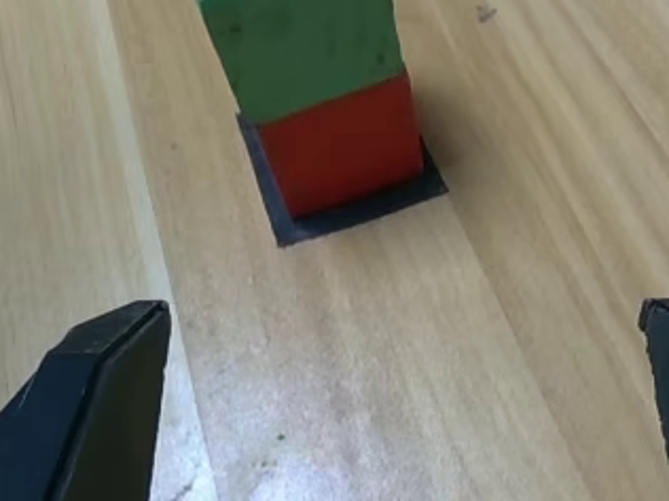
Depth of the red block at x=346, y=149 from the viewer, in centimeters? 21.3 cm
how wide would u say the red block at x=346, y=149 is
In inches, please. 1.5 in
